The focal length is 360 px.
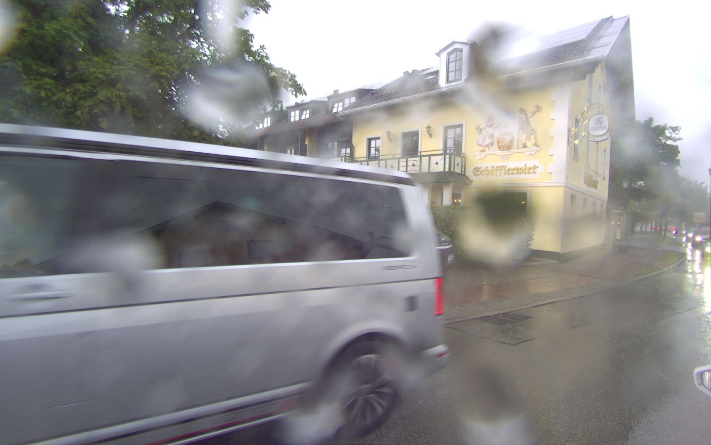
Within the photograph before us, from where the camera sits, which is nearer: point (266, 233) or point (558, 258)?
point (266, 233)

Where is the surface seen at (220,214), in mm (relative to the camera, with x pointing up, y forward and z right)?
(63, 2188, -828)

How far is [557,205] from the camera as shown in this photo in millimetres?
13645

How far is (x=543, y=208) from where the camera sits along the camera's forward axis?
13940 millimetres

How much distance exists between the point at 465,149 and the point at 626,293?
358 inches

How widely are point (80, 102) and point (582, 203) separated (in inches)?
743

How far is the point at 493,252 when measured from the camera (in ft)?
43.2

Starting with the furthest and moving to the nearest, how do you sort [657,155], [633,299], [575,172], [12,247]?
[657,155], [575,172], [633,299], [12,247]

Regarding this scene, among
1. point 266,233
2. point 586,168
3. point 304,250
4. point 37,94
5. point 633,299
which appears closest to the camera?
point 266,233

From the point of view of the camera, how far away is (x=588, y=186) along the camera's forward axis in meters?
17.9

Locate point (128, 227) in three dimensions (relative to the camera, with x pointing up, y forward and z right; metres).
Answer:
(-0.01, 1.96, -1.24)

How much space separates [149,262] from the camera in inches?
82.7

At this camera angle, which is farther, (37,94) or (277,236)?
(37,94)

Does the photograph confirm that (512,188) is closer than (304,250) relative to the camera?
No

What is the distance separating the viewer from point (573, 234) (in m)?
15.7

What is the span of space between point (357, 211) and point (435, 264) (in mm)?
781

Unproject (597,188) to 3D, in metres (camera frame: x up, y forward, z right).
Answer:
(1.95, 20.06, 13.13)

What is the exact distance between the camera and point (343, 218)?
2.43m

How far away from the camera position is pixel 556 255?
13.7 meters

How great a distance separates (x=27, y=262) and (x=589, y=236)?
22.1m

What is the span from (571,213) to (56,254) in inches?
671

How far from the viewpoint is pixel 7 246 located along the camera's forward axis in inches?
66.3

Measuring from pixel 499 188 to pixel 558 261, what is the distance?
11.6 feet
